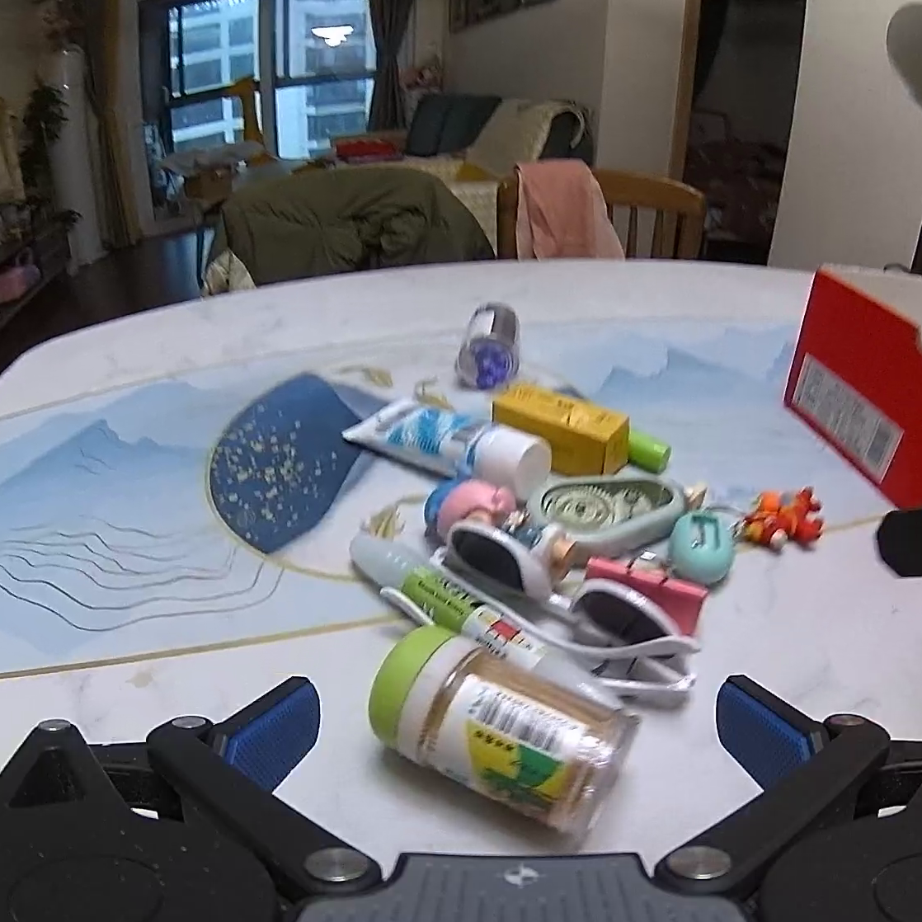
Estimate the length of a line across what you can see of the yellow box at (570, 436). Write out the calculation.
Real size ≈ 7.9 cm
Edge pixels: (492, 412), (627, 454)
Apparent size = √((627 − 492)² + (454 − 412)²) = 141 px
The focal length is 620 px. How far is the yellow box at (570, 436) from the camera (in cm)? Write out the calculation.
Depth = focal length × real size ÷ apparent size = 620 × 7.9 ÷ 141 = 34.7 cm
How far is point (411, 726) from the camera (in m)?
0.185
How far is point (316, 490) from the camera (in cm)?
32.9
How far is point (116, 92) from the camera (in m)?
2.900
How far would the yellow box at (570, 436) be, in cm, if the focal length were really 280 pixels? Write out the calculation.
Depth = focal length × real size ÷ apparent size = 280 × 7.9 ÷ 141 = 15.7 cm
